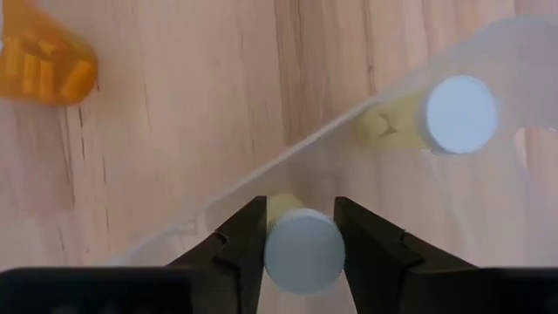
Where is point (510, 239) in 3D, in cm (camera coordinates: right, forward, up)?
(15.0, 17.9, -5.1)

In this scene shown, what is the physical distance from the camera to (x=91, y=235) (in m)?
0.15

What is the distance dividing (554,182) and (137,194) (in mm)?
257

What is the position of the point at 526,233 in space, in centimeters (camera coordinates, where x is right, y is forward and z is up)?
(16.1, 18.0, -4.8)

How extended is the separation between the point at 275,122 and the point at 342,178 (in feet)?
0.16

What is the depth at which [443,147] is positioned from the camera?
0.10 metres

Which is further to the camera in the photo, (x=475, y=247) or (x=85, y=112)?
(x=475, y=247)

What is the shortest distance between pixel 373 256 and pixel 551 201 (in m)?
0.19

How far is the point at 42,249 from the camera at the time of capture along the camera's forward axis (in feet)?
0.48

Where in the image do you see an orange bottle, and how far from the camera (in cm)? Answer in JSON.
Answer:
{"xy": [44, 57], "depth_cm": 12.1}

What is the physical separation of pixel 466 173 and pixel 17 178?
0.829 feet

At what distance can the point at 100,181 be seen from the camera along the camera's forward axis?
0.15m

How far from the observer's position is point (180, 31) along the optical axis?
0.15 m

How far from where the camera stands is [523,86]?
6.94 inches

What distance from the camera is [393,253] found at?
0.212 ft

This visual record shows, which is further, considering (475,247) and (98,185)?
(475,247)

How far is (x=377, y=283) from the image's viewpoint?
0.07m
